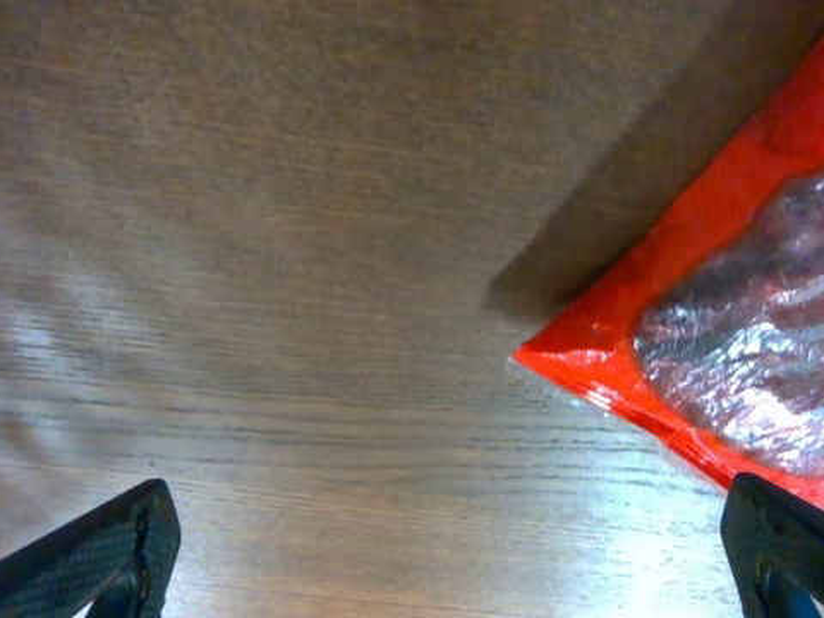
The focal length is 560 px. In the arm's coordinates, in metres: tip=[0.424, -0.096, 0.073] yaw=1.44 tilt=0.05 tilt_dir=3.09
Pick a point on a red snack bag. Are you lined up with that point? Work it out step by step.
Red snack bag: pixel (783, 335)
Spot straight below the gripper: (452, 315)
Gap right in the image ≈ 0.082 m
Gap up in the image ≈ 0.010 m (measured parallel to the ground, though from here the point appears below the landing spot)
Image right, in the arm's axes = (cos(yaw), sin(yaw)) = (cos(1.44), sin(1.44)) = (0.130, 0.991)
Image up, in the arm's axes = (-sin(yaw), cos(yaw)) = (-0.991, 0.130)
Move = gap right × image right + gap up × image up = 0.082 × (0.130, 0.991) + 0.010 × (-0.991, 0.130) = (0.001, 0.083) m
New position = tip + move = (0.424, -0.096) + (0.001, 0.083) = (0.425, -0.013) m
Distance to move = √(0.001² + 0.083²) = 0.083 m
Lined up (within 0.02 m)? 0.083 ≥ 0.02, so no
